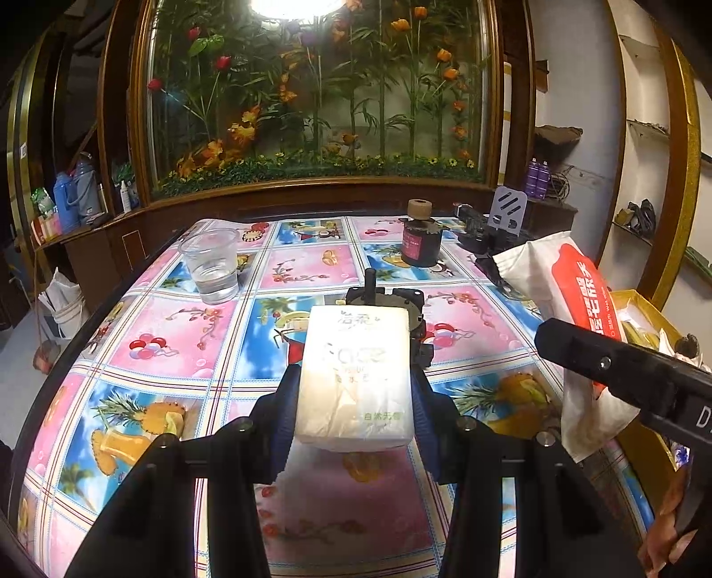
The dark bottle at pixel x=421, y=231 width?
0.055 m.
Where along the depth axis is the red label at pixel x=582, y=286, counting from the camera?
0.100 m.
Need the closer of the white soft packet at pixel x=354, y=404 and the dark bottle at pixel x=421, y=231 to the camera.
The white soft packet.
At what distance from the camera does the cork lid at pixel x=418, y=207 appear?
0.355 m.
